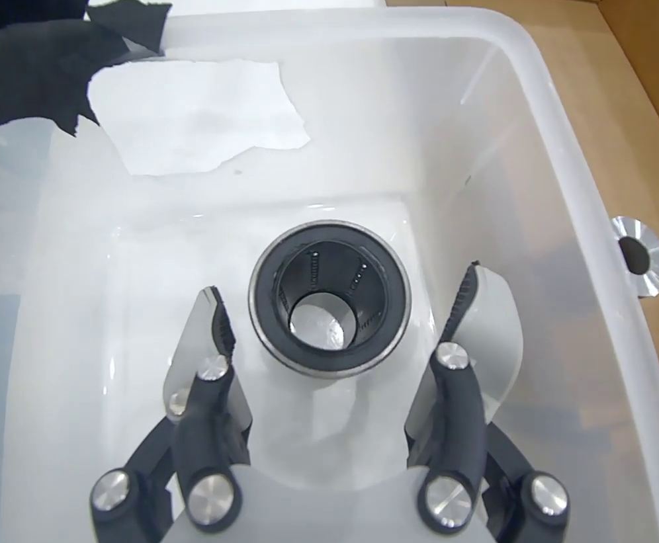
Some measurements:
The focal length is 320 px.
The spot at pixel <637, 98> — depth?
A) 222 millimetres B) 130 millimetres
A
Please tell me the depth of the bearing located at <329, 307> as seen from the camera.
A) 168 millimetres B) 82 millimetres
A
How far does the spot at pixel <652, 387> lie from the point of view of this shot?
A) 66 millimetres B) 115 millimetres
A
Tell me how far into the scene the spot at pixel <588, 402> sits, measured from the camera.
A) 79 millimetres B) 133 millimetres C) 28 millimetres D) 47 millimetres
A
